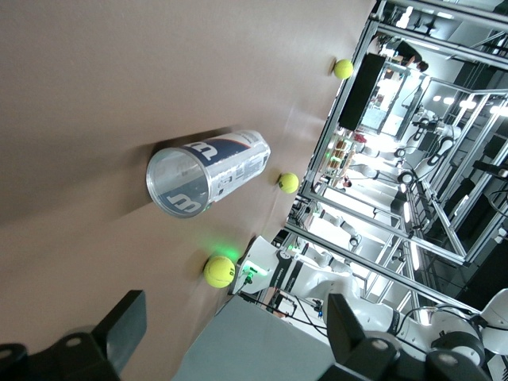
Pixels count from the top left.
Measured from the camera, the ball at 219,267 is 639 mm away.
For the ball at 219,267, the width is 65 mm.
The real width of the can is roughly 68 mm.
